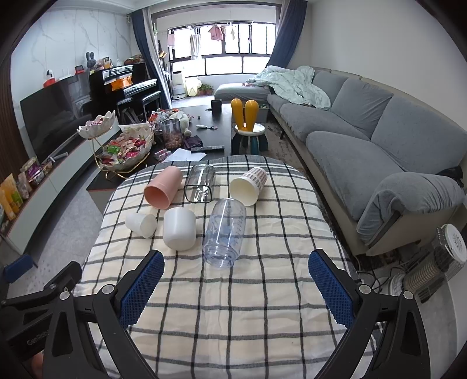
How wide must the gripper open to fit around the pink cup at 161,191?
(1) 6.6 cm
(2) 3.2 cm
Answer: (1) 6.6 cm
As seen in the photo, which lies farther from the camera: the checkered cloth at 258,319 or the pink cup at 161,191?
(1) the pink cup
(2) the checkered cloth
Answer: (1) the pink cup
